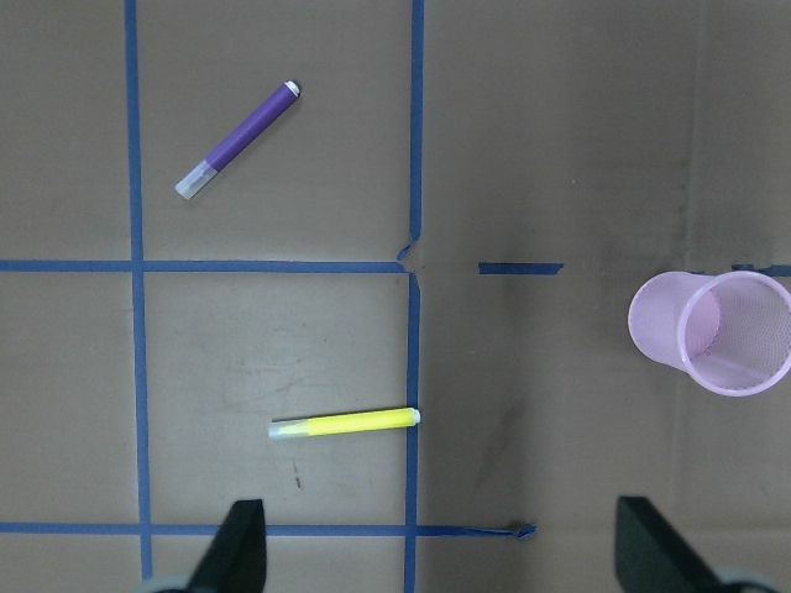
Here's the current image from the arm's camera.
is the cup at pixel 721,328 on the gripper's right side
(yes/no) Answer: Yes
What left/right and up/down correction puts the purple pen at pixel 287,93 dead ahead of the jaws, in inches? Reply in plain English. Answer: The move is 4.1 in left and 7.6 in up.
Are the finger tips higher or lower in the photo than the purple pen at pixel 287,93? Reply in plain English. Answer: The finger tips are lower in the photo.
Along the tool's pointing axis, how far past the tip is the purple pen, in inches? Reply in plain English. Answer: It's 13.2 in.
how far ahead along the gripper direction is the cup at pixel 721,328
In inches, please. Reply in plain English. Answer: It's 13.2 in.
